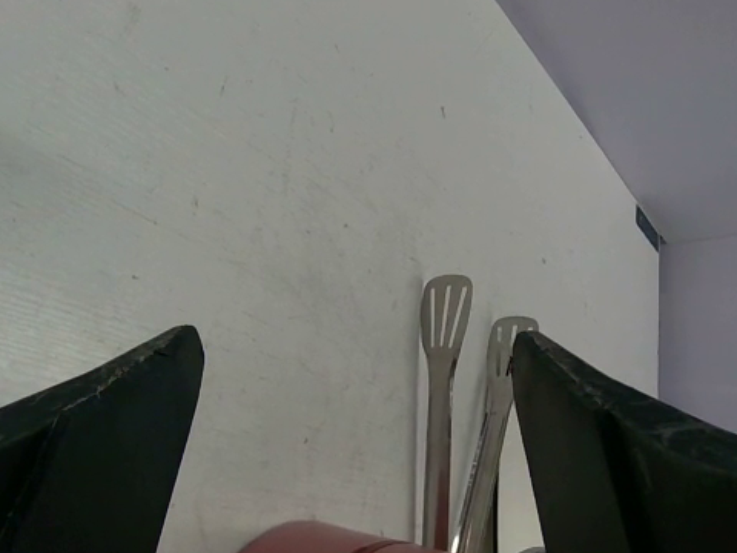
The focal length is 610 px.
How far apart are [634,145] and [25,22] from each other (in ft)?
2.329

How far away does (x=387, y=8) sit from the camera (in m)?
0.457

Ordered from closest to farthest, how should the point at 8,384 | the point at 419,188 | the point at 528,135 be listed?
the point at 8,384 < the point at 419,188 < the point at 528,135

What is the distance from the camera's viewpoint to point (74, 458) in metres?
0.090

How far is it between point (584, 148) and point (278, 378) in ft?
1.791

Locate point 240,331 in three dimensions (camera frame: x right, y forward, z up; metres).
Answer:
(-0.069, 0.327, -0.029)

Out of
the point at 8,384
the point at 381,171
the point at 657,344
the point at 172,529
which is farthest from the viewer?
the point at 657,344

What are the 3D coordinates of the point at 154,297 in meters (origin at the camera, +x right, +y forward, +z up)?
(-0.103, 0.291, -0.010)

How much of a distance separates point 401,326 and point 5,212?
0.858 ft

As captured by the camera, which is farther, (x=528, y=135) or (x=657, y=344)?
(x=657, y=344)

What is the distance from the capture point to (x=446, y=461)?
1.363 ft

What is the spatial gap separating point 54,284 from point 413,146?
0.286 metres

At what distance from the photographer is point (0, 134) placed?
0.810 feet

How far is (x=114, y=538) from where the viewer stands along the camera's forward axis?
0.103 m

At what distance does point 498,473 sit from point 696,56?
0.472m

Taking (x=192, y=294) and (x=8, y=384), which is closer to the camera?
(x=8, y=384)

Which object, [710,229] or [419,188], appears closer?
[419,188]

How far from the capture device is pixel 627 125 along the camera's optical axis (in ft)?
2.412

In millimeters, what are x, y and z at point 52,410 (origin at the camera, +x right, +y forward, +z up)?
(-48, 93, -21)

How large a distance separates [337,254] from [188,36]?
0.153m

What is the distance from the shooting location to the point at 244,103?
34.4cm

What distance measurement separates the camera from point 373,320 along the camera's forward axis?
411 millimetres

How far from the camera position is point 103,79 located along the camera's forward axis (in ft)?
0.925
